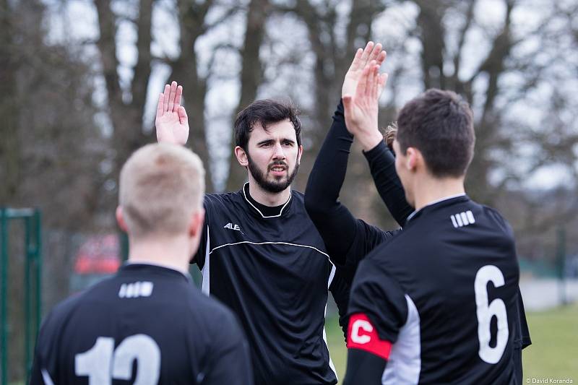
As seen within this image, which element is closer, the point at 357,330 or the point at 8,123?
the point at 357,330

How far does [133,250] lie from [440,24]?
3300 cm

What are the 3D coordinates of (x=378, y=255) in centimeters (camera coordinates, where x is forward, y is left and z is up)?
(548, -33, -23)

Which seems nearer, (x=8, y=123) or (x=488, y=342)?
(x=488, y=342)

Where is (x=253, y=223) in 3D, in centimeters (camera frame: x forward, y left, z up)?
(841, 20, -18)

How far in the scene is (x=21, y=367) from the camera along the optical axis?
2645 cm

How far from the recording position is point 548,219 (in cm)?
4472

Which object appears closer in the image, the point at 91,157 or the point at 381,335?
the point at 381,335

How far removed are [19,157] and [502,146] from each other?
1577 centimetres

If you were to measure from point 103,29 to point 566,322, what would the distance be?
46.9 ft

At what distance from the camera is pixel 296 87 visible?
36750 millimetres

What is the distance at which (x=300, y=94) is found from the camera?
38437 mm

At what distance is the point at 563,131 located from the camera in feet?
129

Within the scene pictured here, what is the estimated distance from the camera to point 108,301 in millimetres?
4859

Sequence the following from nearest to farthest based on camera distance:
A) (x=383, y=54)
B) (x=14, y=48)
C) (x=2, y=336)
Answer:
1. (x=383, y=54)
2. (x=2, y=336)
3. (x=14, y=48)

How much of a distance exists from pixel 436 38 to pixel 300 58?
892 cm

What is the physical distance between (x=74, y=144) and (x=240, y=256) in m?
27.5

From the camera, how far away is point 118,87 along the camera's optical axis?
28.0 meters

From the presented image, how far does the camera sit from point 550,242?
53031 millimetres

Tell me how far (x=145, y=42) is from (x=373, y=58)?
21.2m

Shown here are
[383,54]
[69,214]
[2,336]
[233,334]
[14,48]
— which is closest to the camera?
[233,334]

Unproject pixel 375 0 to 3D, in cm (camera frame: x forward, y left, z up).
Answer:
(3225, -187, 416)

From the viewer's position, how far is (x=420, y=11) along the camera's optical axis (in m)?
32.3
